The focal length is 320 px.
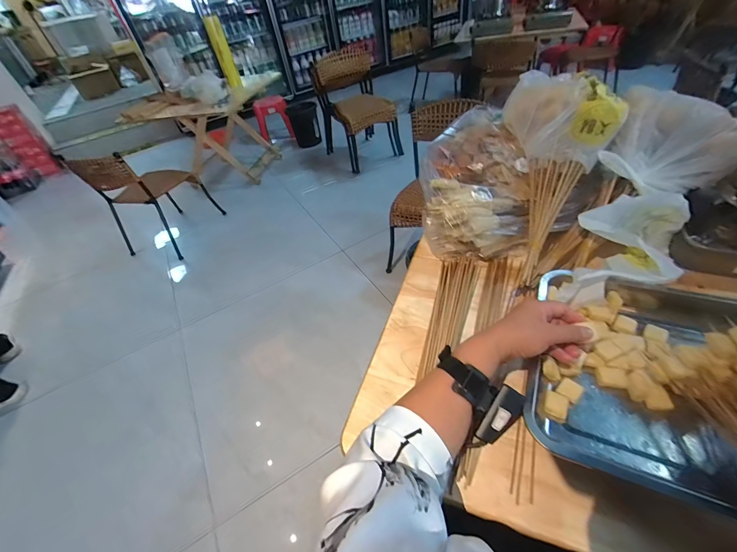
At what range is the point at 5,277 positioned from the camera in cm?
182.3

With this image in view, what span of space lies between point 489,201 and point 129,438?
51.63 inches

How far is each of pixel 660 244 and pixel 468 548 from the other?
1.976 feet

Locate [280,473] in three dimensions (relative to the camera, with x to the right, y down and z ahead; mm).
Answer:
(-252, 564, 925)

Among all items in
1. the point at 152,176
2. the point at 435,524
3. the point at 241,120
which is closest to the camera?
the point at 435,524

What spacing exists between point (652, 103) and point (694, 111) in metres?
0.068

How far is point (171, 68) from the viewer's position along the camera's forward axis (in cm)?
208.5

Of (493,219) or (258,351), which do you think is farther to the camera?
(258,351)

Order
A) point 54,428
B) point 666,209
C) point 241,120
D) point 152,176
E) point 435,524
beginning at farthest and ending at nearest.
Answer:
point 241,120, point 152,176, point 54,428, point 666,209, point 435,524

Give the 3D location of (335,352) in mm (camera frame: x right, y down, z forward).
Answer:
(-117, 274, 1154)

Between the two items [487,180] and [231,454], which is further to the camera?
[231,454]

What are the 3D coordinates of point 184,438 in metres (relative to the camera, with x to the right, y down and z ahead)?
(-0.588, 0.520, 1.033)

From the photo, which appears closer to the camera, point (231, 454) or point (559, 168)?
point (559, 168)

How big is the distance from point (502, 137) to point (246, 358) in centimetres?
109.7

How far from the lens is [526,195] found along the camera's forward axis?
1.969ft

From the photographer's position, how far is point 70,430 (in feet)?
3.619

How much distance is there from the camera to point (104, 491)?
0.959 metres

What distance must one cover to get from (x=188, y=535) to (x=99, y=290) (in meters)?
1.399

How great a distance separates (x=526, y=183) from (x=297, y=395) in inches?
35.45

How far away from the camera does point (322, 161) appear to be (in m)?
2.570

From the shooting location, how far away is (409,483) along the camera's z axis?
27.0cm

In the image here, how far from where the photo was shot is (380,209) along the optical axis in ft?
7.477

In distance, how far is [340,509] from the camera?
25.1cm
